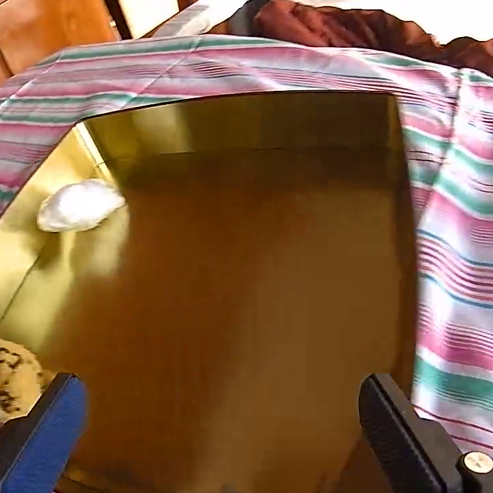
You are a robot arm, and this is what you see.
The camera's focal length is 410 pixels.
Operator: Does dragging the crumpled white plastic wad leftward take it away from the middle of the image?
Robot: yes
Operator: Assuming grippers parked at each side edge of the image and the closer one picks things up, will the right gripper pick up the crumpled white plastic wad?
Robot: no
